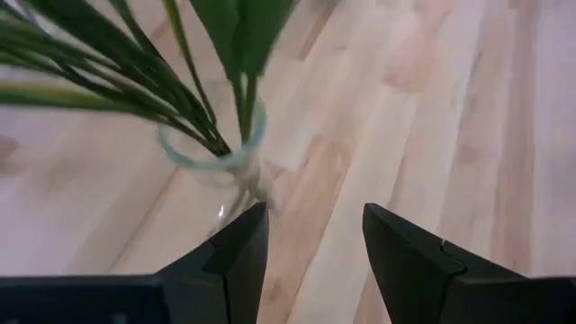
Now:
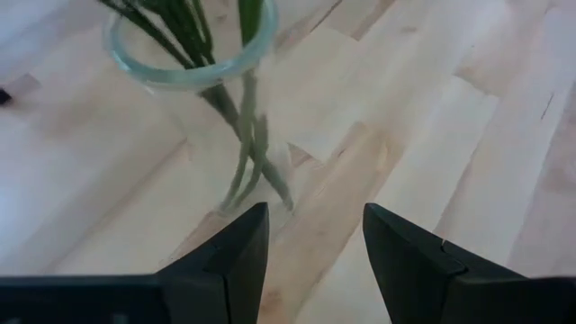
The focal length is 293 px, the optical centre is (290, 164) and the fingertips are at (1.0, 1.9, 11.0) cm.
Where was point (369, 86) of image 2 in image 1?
[319, 102]
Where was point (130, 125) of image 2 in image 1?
[121, 168]
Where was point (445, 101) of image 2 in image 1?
[379, 106]
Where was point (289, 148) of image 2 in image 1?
[266, 165]
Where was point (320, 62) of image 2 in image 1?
[276, 87]
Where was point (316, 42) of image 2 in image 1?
[269, 69]
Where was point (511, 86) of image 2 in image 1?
[426, 85]
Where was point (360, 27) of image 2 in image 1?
[303, 49]
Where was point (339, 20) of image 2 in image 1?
[286, 48]
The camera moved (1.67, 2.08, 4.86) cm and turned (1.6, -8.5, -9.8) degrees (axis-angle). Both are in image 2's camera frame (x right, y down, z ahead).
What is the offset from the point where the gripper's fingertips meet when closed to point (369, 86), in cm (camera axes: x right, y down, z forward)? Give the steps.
In image 1: (319, 102)
Lens distortion: small
Without the rotation = (319, 102) rotated by (-1.6, 8.5, 9.8) degrees = (373, 119)
Disparity in y = 119 − 86 = 33 px
Pixels from centre = 119 − 164 = -45 px
Depth = (focal length × move down − pixels from centre × move ahead) / disparity = (293 × 2.08 − (-45) × 4.86) / 33 = (609.44 − (-218.7)) / 33 = 828.14 / 33 = 25.1 cm
Right of the camera = (x − centre x) × depth / focal length = (369 − 290) × 25.1 / 293 = 6.8 cm
Down from the camera = (y − centre y) × depth / focal length = (86 − 164) × 25.1 / 293 = -6.7 cm
Offset = (right, down, depth) − fingertips = (6.8, -6.7, 25.1) − (1.0, 1.9, 11.0) = (5.8, -8.6, 14.1) cm
Between the fingers? no
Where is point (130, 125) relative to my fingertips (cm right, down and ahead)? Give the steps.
In image 1: (121, 168)
Lens distortion: small
Without the rotation = (121, 168) rotated by (-1.6, 8.5, 9.8) degrees = (176, 152)
Disparity in x = 176 − 130 = 46 px
Pixels from centre = 176 − 290 = -114 px
Depth = (focal length × move right − pixels from centre × move ahead) / disparity = (293 × 1.67 − (-114) × 4.86) / 46 = (489.31 − (-554.04)) / 46 = 1043.35 / 46 = 22.7 cm
Right of the camera = (x − centre x) × depth / focal length = (130 − 290) × 22.7 / 293 = -12.4 cm
Down from the camera = (y − centre y) × depth / focal length = (125 − 164) × 22.7 / 293 = -3.0 cm
Offset = (right, down, depth) − fingertips = (-12.4, -3.0, 22.7) − (1.0, 1.9, 11.0) = (-13.4, -4.9, 11.7) cm
Between the fingers? no
